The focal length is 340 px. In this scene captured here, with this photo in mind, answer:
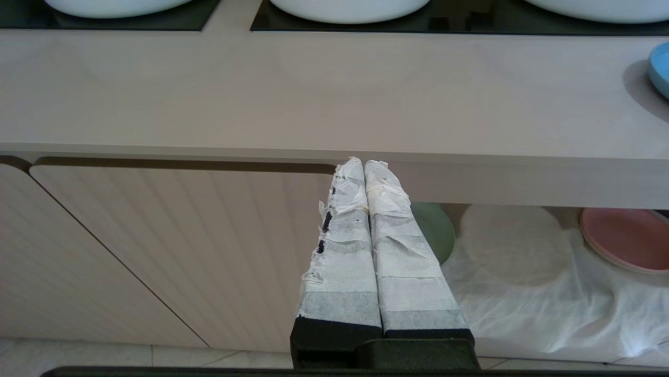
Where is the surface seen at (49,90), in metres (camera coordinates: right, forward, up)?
(-0.380, 0.449, 0.136)

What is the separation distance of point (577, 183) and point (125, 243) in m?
0.631

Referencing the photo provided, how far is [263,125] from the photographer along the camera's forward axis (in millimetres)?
395

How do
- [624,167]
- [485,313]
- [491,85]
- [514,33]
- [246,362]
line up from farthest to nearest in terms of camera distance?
[246,362] → [485,313] → [514,33] → [491,85] → [624,167]

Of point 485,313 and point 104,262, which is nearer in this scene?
point 104,262

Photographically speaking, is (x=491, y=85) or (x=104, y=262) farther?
(x=104, y=262)

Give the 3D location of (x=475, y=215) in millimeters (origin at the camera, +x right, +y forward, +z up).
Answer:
(341, 826, -55)

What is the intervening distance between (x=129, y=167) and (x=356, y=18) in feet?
1.274

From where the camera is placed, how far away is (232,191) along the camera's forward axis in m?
0.419

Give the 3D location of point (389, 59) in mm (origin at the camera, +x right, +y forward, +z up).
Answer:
(78, 483, 190)

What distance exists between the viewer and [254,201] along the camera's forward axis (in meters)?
0.432

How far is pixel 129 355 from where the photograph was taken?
3.484 feet

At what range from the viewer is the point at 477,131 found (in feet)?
1.263

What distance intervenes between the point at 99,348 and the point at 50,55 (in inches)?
37.72

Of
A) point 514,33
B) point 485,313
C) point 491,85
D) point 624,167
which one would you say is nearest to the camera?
point 624,167

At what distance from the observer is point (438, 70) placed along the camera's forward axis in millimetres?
465

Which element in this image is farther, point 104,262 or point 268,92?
point 104,262

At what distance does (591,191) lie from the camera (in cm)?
39.6

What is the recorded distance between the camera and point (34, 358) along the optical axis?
106.5 centimetres

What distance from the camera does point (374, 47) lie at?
0.505 meters

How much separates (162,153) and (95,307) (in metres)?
0.608

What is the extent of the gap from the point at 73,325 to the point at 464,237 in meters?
1.039

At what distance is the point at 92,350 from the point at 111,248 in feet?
2.565
